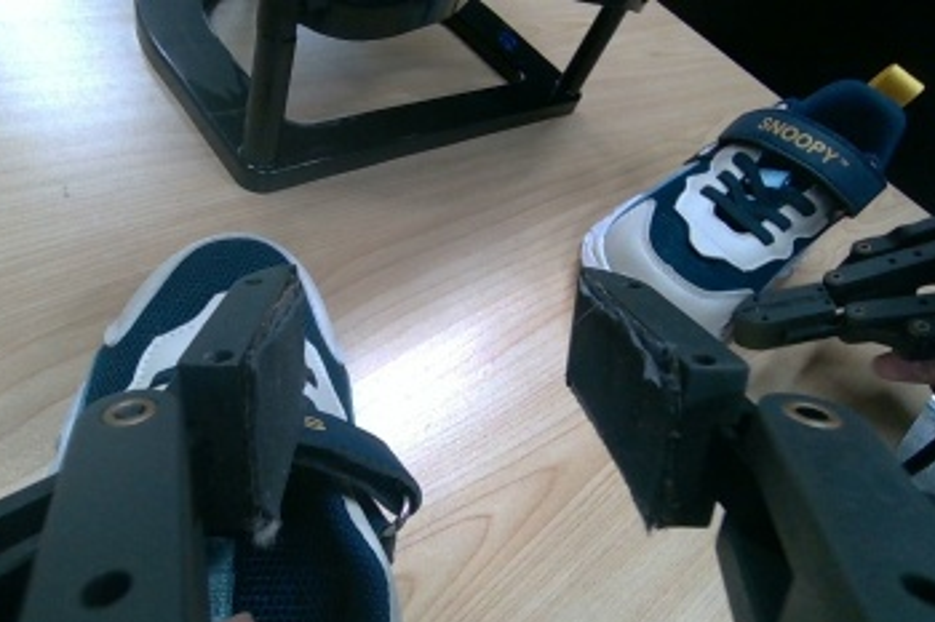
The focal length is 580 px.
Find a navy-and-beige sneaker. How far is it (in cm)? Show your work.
Pixel: (709, 233)
Opposite edges: (708, 148), (802, 250)
Apparent size = sqrt((802 - 708)^2 + (250 - 148)^2) = 139 px
Actual size: about 7.4 cm
Distance from the camera = focal length * actual size / apparent size = 580 * 7.4 / 139 = 30.9 cm
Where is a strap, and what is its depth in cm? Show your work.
Pixel: (773, 129)
Opposite edges: (743, 115), (874, 193)
Apparent size = sqrt((874 - 743)^2 + (193 - 115)^2) = 152 px
Actual size: about 7.5 cm
Distance from the camera = focal length * actual size / apparent size = 580 * 7.5 / 152 = 28.6 cm
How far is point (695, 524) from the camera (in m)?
0.081
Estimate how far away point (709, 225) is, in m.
0.289
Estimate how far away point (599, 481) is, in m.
0.244
